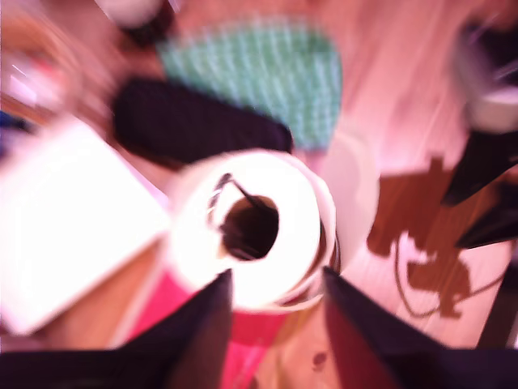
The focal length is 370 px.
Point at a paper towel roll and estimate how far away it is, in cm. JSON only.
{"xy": [197, 255], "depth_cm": 24.2}
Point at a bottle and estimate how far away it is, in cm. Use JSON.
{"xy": [144, 20], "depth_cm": 45.8}
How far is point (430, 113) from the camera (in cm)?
45.0
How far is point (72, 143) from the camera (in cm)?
38.9
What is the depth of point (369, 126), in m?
0.459
